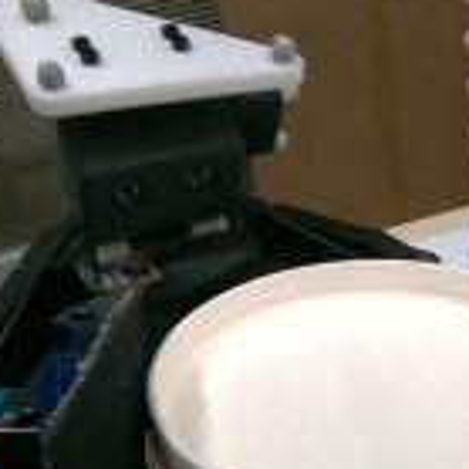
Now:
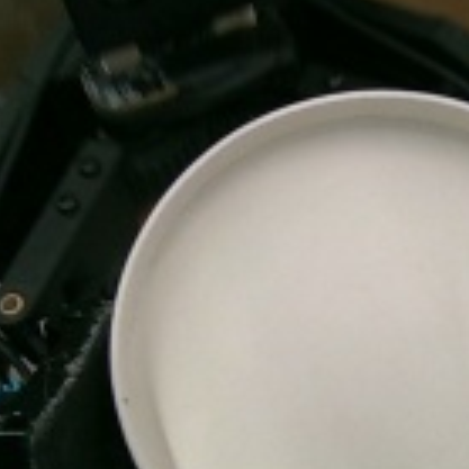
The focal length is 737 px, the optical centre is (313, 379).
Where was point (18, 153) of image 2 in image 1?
moved
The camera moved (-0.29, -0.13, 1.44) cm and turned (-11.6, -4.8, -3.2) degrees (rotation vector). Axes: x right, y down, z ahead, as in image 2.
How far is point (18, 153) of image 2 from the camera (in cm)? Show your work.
In image 1: it moved, so can't triangulate
Depth: about 15.9 cm
